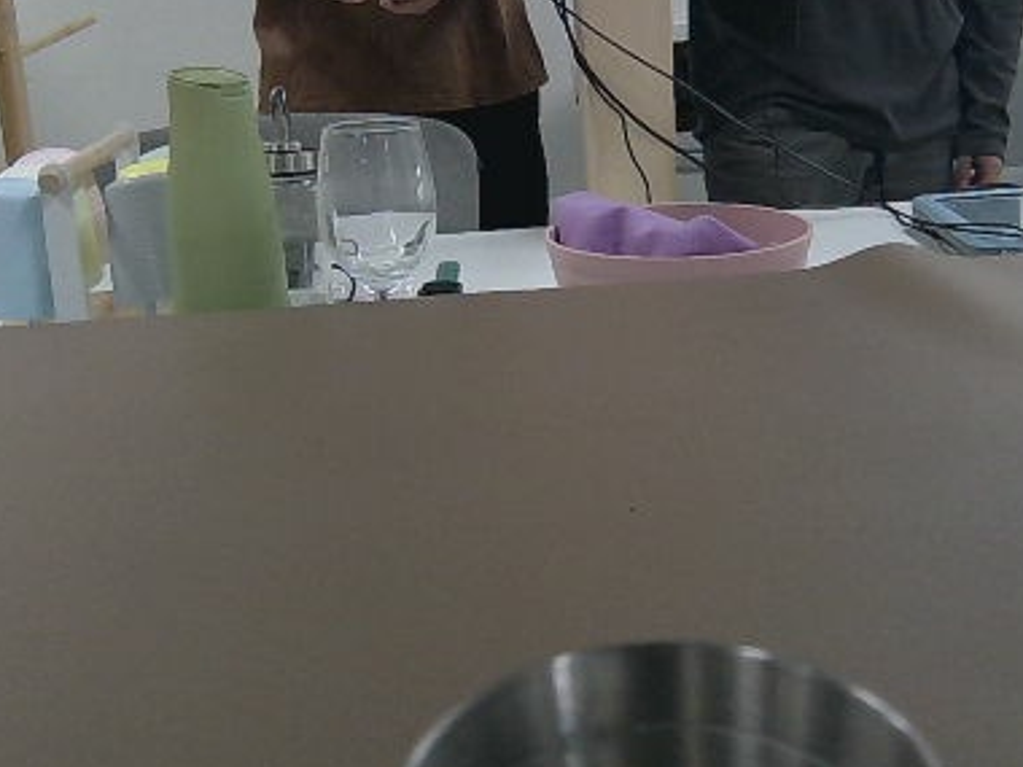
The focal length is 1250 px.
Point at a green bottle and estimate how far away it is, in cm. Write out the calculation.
Pixel: (224, 243)
Endpoints: (171, 191), (270, 185)
Span in the image = √((270 - 171)² + (191 - 185)²) = 99 px
Actual span ≈ 5.8 cm
Depth = focal length × actual span / span in the image = 1250 × 5.8 / 99 = 73.2 cm
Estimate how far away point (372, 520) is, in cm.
43.7
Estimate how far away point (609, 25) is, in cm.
129.8
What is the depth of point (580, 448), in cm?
49.3
